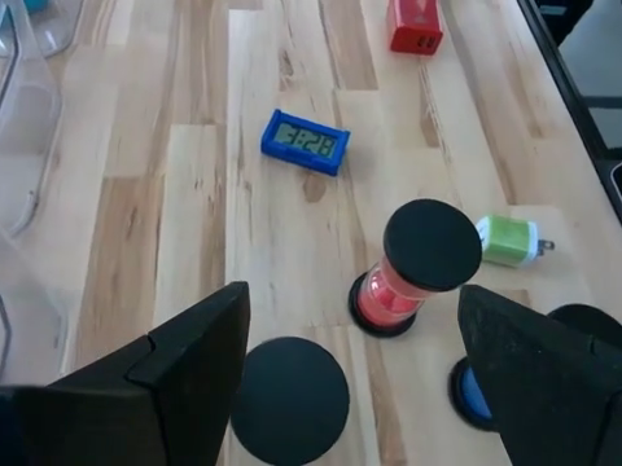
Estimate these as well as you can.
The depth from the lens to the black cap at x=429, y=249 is 7.6 in.
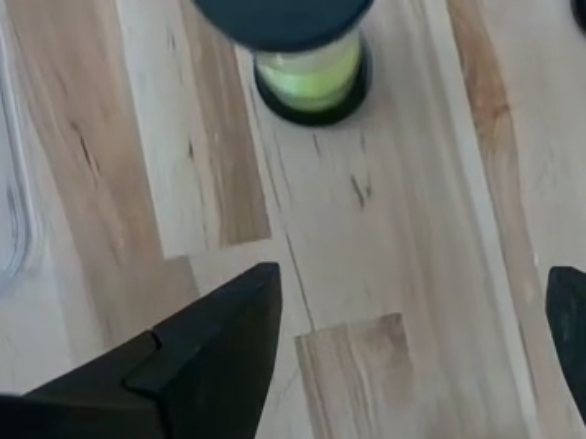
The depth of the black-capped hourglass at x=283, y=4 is 4.6 in.
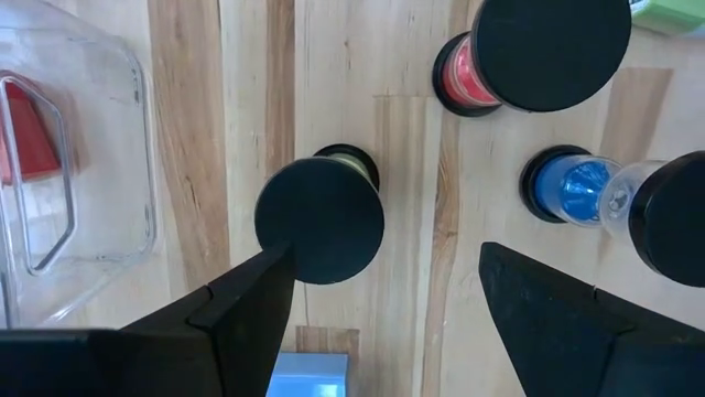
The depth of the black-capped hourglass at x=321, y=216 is 4.9 in.
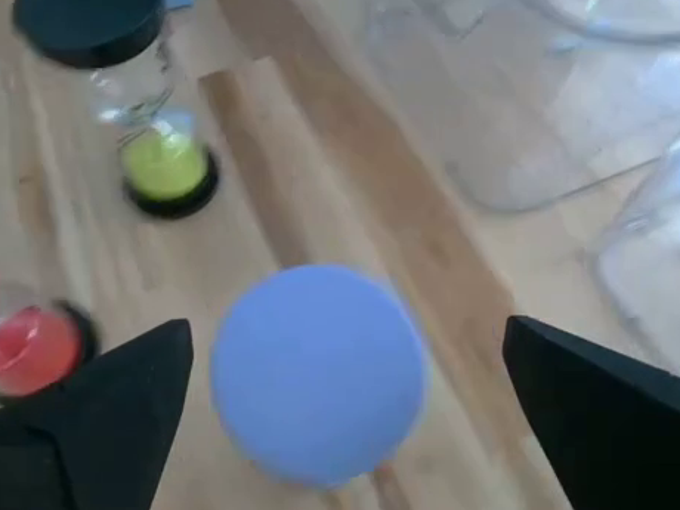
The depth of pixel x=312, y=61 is 10.7 in.
